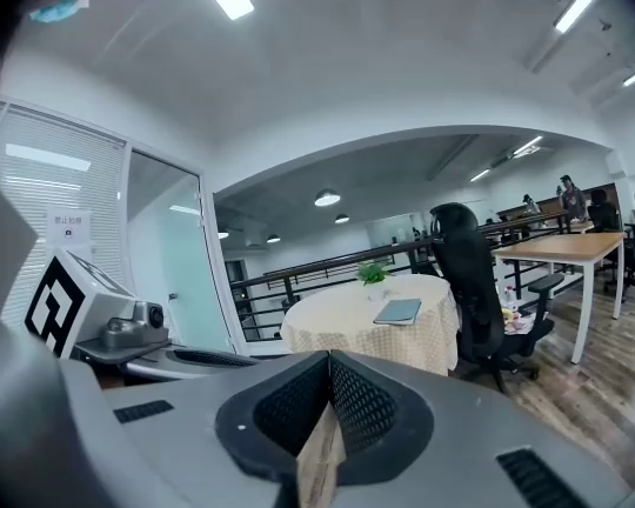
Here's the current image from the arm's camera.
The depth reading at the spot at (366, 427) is 0.06 metres.
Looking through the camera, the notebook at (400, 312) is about 0.61 metres away.
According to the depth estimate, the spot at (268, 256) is 6.13 metres from the camera.
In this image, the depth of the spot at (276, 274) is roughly 1.93 metres.
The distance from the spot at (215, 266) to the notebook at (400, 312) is 1.89 metres.
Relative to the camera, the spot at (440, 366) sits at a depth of 0.57 metres.
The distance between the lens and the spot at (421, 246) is 1.55 metres.
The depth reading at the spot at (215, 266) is 1.83 metres.
